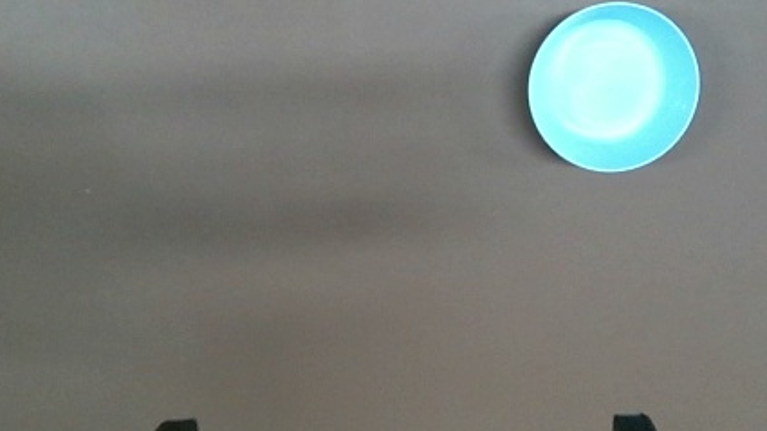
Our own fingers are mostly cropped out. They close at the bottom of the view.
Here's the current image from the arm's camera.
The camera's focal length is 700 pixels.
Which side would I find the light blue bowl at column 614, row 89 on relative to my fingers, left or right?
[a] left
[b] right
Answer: [b] right
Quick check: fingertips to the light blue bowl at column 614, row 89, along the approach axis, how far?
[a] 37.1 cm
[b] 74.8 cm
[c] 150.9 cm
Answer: [a] 37.1 cm
